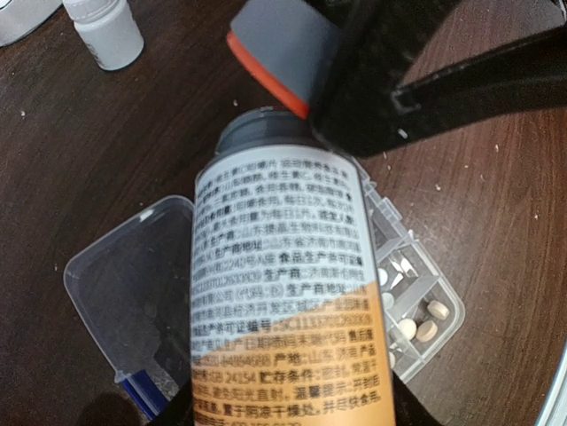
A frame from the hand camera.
whats closer to the camera the surface at (356, 308) or the surface at (527, 325)
Answer in a sentence.
=> For the surface at (356, 308) versus the surface at (527, 325), closer to the camera is the surface at (356, 308).
What depth does the camera see the surface at (167, 44) at, in centimeters? Answer in a sentence.
=> Along the camera's viewing axis, the surface at (167, 44) is 15.3 cm out.
Please verify whether the lens is less than 16 cm from the surface at (368, 255).
=> yep
What margin of depth does the surface at (488, 209) have over the surface at (397, 238), in centimeters? Answer in a sentence.
=> How much farther the surface at (488, 209) is than the surface at (397, 238) from the camera: 2.2 cm.
